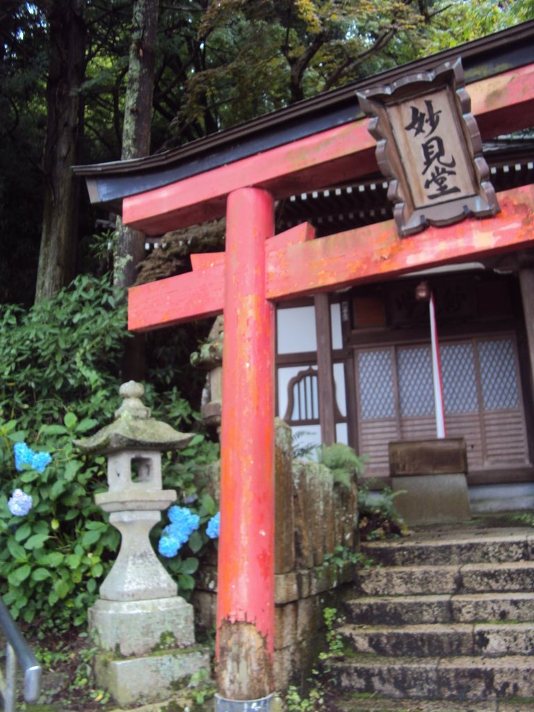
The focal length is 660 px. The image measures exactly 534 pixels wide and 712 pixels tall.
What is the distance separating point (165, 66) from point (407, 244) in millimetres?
12254

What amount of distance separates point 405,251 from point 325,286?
557mm

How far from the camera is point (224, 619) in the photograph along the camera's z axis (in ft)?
13.1

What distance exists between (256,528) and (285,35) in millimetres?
10615

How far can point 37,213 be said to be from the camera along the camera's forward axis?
14.3m

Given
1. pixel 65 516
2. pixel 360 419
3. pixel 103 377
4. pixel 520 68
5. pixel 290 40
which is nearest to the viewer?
pixel 520 68

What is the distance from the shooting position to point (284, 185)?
15.1 feet

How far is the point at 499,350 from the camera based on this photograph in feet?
30.1

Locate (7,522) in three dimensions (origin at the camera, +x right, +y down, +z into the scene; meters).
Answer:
(-1.78, 1.14, 4.54)

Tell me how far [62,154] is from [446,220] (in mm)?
8977

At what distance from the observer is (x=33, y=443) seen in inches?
203

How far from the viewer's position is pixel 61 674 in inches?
166

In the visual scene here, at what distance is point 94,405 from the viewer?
5.51 metres

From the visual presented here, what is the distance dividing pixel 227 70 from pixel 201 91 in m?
0.85

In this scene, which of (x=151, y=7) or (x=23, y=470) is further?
(x=151, y=7)

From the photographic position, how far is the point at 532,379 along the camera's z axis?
831 centimetres

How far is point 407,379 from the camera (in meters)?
9.41

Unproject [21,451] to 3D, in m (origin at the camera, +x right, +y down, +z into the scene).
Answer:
(-1.69, 0.66, 4.57)

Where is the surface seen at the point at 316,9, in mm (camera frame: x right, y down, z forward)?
(820, -5799, 11094)

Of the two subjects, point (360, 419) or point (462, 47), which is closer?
point (462, 47)

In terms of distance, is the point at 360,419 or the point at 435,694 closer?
the point at 435,694

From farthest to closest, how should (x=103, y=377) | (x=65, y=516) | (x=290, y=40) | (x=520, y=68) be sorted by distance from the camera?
(x=290, y=40) > (x=103, y=377) > (x=65, y=516) > (x=520, y=68)

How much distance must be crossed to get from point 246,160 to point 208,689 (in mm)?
3500
